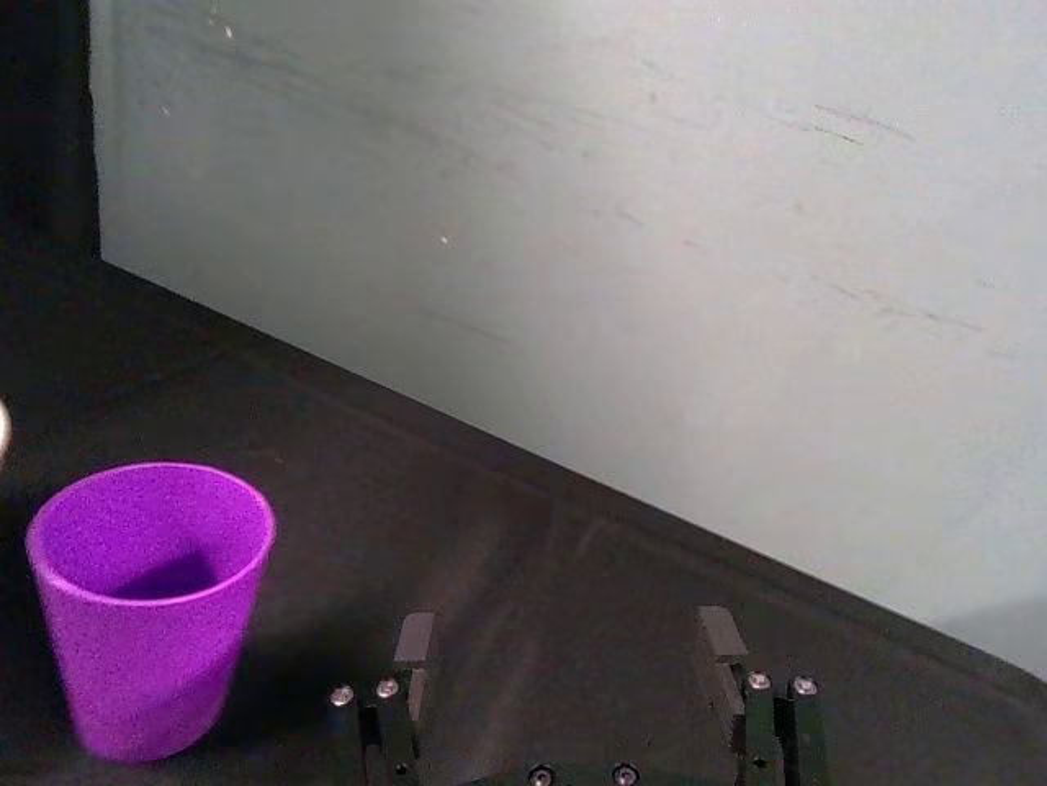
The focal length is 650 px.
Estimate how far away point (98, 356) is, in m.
0.404
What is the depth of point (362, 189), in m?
0.741
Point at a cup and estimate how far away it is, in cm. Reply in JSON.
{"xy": [149, 629], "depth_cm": 17.1}
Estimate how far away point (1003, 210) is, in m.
0.552
